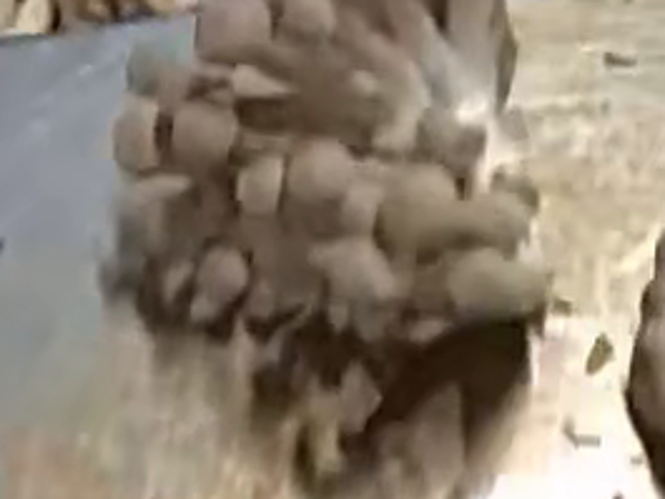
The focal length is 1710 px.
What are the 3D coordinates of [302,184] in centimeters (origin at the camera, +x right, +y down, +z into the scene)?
(-0.9, -2.0, 53.7)

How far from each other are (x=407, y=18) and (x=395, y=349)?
12.5cm

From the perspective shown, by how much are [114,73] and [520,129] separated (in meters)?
0.163

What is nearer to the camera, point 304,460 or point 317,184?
point 317,184

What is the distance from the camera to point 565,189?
665 mm

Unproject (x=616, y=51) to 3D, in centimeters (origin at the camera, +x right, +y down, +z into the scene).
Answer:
(11.9, -8.3, 70.7)

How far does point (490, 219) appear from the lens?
0.554m

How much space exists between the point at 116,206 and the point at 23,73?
0.274 feet

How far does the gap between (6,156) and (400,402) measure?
18.7 centimetres

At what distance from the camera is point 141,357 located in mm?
631

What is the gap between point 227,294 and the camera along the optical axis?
0.629 meters

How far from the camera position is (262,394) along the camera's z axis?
0.623 metres

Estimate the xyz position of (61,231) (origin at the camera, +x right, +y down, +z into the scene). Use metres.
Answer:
(-0.102, -0.007, 0.659)

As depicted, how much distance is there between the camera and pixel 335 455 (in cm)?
61.0

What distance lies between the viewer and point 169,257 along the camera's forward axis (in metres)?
0.642

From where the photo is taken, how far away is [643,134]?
0.675 m

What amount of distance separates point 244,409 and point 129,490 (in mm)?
50

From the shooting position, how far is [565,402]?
2.007 ft
